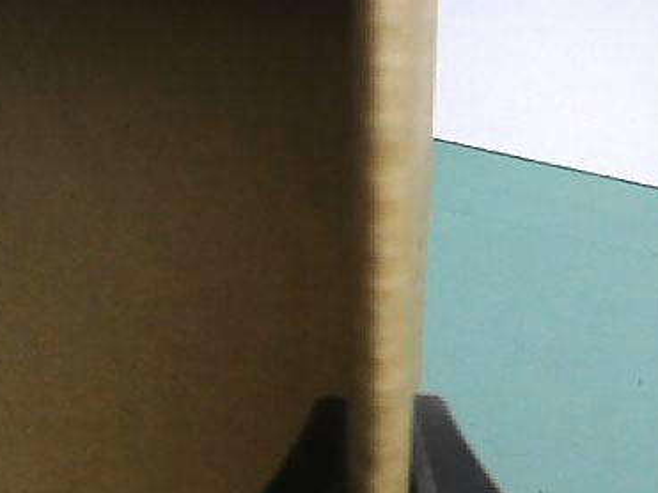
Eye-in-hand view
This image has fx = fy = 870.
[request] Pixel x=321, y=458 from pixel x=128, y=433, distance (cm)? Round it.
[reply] approximately 10 centimetres
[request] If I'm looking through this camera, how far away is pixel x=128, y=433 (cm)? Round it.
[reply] approximately 19 centimetres
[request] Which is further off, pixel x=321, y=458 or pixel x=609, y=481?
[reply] pixel x=609, y=481
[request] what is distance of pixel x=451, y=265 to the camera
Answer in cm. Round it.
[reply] approximately 52 centimetres
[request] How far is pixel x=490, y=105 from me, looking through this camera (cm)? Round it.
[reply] approximately 128 centimetres
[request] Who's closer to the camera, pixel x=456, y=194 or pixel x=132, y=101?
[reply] pixel x=132, y=101
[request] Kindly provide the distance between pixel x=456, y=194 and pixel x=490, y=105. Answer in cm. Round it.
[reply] approximately 76 centimetres
